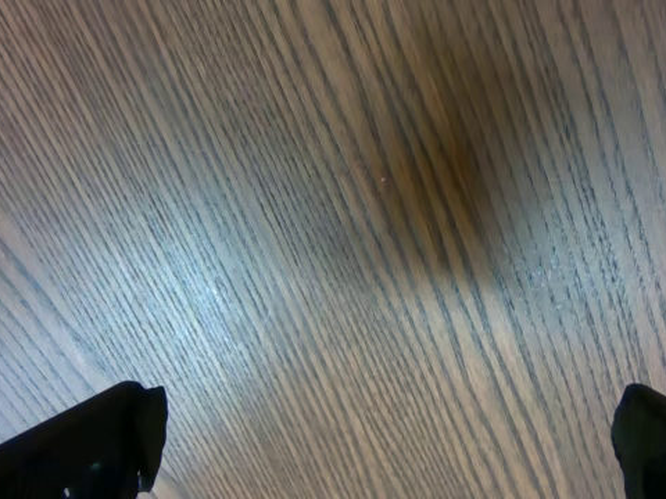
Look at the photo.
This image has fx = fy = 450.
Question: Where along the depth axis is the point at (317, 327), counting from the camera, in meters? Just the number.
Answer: 0.175

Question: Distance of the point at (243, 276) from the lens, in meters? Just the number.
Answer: 0.174

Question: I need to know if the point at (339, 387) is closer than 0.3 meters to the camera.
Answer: Yes.

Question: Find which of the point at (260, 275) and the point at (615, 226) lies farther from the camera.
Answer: point at (260, 275)

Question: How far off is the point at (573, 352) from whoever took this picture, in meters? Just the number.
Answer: 0.160

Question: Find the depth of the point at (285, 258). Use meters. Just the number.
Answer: 0.169

